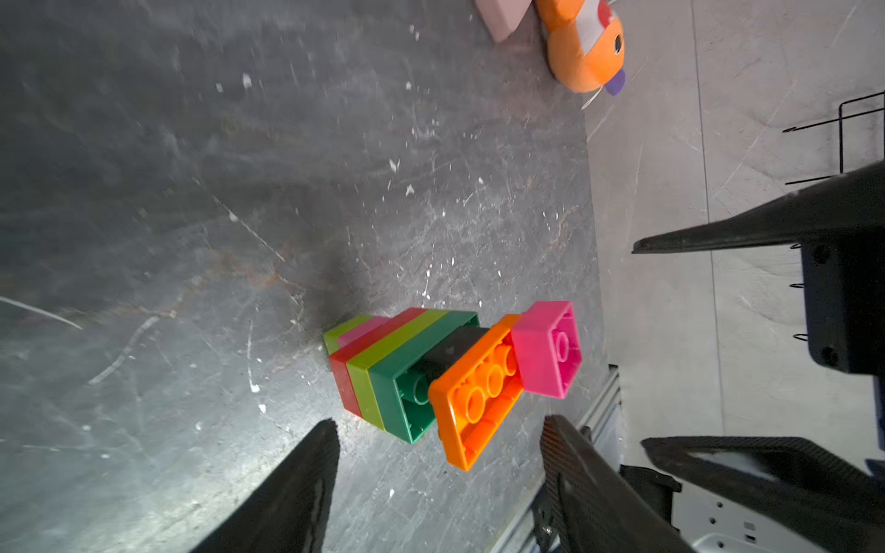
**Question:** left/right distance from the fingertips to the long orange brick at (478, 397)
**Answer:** right: 0.6 in

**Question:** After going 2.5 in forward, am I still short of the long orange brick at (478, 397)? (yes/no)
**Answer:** no

